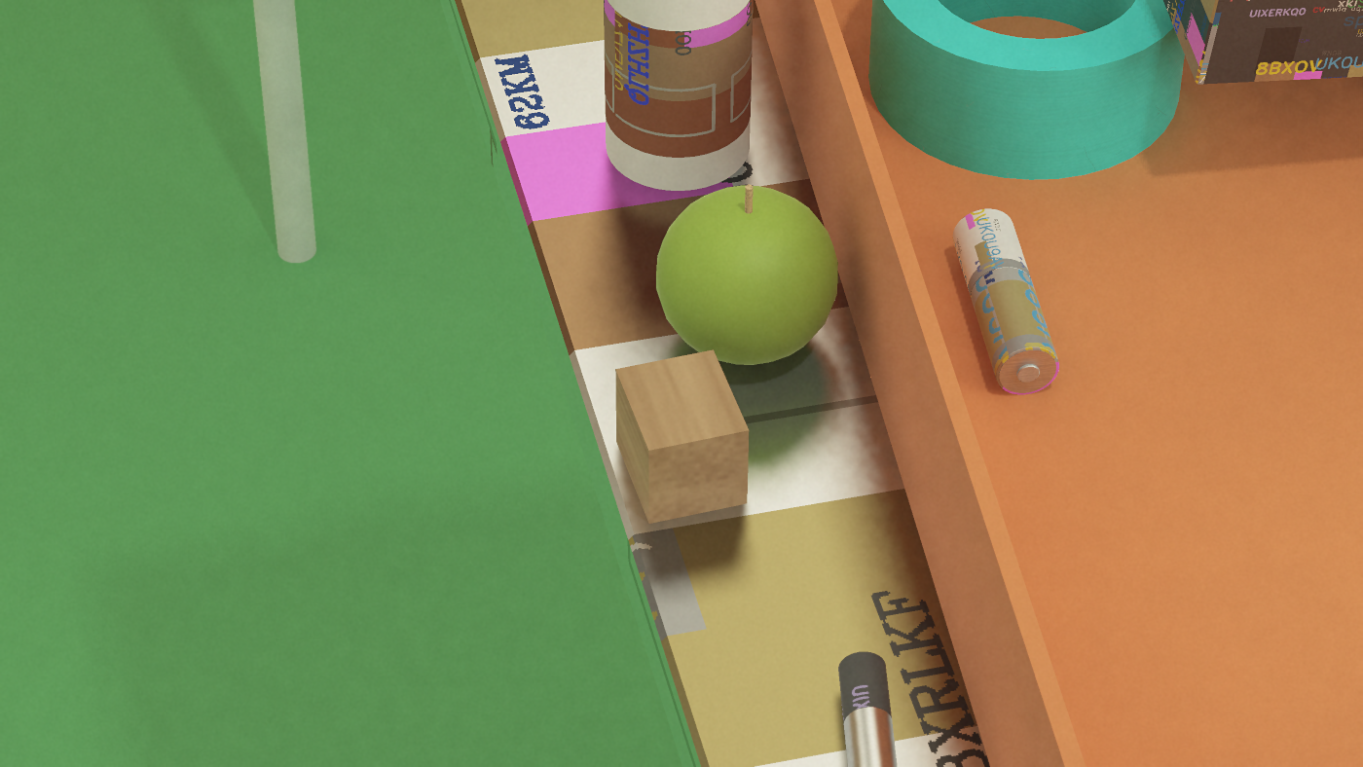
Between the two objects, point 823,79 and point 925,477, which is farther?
point 823,79

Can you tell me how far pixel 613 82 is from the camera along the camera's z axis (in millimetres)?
1212

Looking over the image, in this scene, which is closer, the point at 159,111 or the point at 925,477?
the point at 925,477

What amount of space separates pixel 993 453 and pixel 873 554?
58 millimetres

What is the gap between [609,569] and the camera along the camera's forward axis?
2.347 metres

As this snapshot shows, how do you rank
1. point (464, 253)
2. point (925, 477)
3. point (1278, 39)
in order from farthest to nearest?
1. point (464, 253)
2. point (1278, 39)
3. point (925, 477)

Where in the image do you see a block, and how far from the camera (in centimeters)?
(681,436), 109.3 centimeters

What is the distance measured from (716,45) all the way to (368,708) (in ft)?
3.722

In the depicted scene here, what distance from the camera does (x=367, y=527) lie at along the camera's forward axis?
2375mm

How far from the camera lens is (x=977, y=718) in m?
1.048

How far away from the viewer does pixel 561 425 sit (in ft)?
8.029

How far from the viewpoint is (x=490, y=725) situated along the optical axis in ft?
7.370

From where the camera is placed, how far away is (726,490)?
1110 mm

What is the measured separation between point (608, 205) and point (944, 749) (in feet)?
0.880

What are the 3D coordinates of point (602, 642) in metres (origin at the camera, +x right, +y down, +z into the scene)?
(-0.052, 0.169, 2.299)

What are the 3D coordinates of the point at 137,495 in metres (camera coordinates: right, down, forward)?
(-0.369, 0.076, 2.396)

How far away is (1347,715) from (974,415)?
0.165 metres

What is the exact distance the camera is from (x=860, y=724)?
103.2 centimetres
